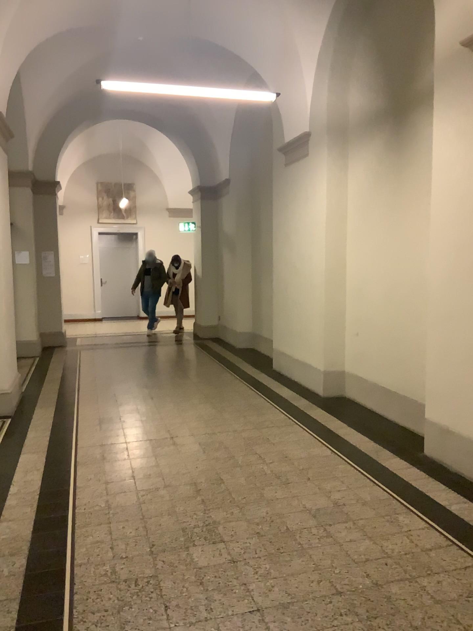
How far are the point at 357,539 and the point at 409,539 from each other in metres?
0.29

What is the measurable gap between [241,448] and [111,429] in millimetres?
1240

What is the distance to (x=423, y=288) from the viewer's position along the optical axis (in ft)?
14.3

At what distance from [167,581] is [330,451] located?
2036 millimetres

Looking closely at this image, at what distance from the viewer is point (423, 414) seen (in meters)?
4.29

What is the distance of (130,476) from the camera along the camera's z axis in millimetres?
3777

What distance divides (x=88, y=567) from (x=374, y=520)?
1.64m

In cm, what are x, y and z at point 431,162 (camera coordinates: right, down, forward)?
(150, -111, 402)

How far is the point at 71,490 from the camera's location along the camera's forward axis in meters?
3.55

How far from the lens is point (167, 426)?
4.83m

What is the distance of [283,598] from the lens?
2428mm

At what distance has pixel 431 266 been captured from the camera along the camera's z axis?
411 cm

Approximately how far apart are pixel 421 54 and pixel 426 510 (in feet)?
12.5

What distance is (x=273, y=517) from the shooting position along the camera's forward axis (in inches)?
125

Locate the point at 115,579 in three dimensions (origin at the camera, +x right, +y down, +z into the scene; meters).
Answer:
(-0.59, 1.33, 2.58)

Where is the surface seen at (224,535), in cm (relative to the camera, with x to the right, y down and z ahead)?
(-6, 128, 298)

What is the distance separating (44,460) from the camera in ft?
13.2
